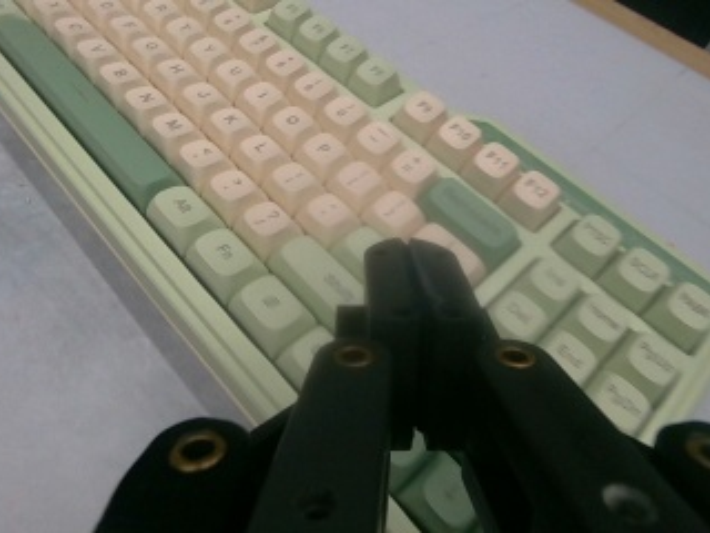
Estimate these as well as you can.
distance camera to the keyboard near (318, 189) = 6.9 in
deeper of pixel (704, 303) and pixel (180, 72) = pixel (180, 72)
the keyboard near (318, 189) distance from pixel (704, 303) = 5.3 in
